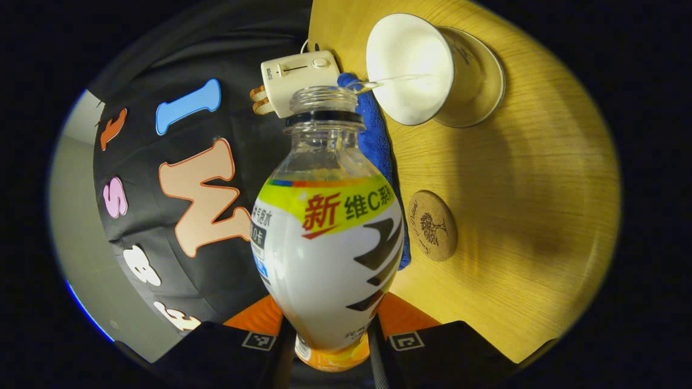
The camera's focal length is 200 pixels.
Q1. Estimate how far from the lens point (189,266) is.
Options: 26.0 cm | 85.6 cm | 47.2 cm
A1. 47.2 cm

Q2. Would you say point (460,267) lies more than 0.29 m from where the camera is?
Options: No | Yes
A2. No

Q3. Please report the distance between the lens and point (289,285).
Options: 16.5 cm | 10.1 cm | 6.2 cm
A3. 6.2 cm

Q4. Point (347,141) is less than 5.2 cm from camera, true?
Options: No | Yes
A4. No

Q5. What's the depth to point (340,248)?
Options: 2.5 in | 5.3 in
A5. 2.5 in

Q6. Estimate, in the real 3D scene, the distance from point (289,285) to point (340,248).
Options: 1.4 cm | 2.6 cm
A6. 2.6 cm

